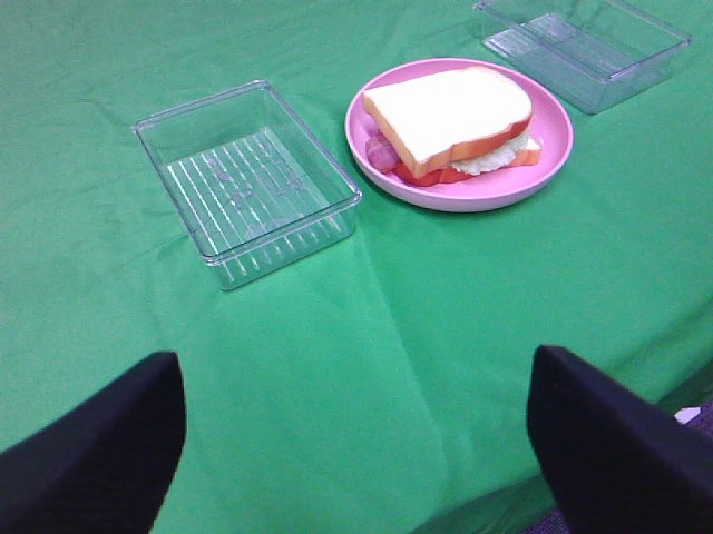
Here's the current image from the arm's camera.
Query: If I'm looking through this camera, how far away is the surface at x=374, y=325?
Result: approx. 413 mm
Query: What distance separates the surface at x=244, y=58 from the surface at x=328, y=325?
Result: approx. 387 mm
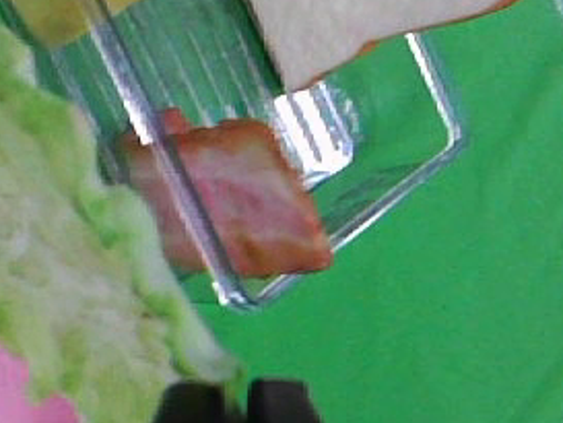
Query: If I'm looking through this camera, how far away is the surface at x=469, y=201?
Result: approx. 458 mm
Query: What distance separates the surface at x=469, y=201 from the surface at x=322, y=393?
Result: approx. 129 mm
